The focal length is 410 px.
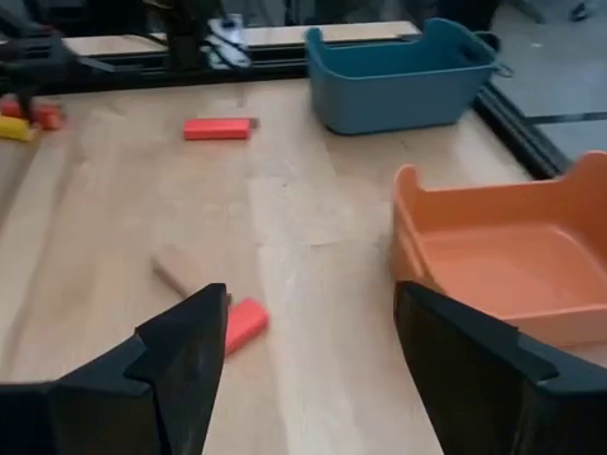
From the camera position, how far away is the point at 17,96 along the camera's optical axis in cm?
40.0

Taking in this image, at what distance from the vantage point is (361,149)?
18.47 inches

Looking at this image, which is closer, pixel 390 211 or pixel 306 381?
pixel 306 381

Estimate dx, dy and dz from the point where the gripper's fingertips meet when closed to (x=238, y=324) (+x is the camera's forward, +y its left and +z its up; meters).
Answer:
(0.185, 0.050, -0.051)

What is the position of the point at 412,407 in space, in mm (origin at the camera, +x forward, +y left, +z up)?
(275, -72, -119)

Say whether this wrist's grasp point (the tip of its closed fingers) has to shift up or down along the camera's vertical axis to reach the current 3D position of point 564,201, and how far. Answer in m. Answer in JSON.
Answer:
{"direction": "up", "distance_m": 0.042}

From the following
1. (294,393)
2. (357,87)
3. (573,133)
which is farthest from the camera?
(573,133)

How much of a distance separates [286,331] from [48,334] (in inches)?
7.01

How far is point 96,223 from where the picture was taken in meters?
0.37

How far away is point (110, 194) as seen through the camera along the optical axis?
39.7 cm

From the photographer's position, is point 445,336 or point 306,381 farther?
point 306,381

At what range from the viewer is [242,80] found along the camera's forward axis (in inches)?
22.21

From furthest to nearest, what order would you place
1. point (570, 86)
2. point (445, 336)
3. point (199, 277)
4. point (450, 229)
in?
1. point (570, 86)
2. point (450, 229)
3. point (199, 277)
4. point (445, 336)

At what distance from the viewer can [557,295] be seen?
342 mm

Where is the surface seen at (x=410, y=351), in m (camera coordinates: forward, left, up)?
(0.097, -0.025, -0.029)

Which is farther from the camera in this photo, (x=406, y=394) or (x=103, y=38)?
(x=103, y=38)

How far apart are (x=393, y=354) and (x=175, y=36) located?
1.531 feet

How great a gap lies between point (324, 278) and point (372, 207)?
0.329ft

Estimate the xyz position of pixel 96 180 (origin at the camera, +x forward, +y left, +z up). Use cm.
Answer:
(41.0, 21.6, 4.9)

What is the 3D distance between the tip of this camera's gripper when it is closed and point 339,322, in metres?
0.21

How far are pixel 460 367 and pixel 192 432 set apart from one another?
52mm

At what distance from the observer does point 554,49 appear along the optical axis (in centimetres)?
274.6

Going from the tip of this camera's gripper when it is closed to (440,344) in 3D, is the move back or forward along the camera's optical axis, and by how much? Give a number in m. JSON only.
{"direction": "back", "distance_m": 0.026}

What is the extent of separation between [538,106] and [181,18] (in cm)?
224.8

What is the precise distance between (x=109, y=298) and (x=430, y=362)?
0.960 feet

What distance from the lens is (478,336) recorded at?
7.6 cm

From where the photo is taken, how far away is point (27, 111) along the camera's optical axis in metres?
0.42
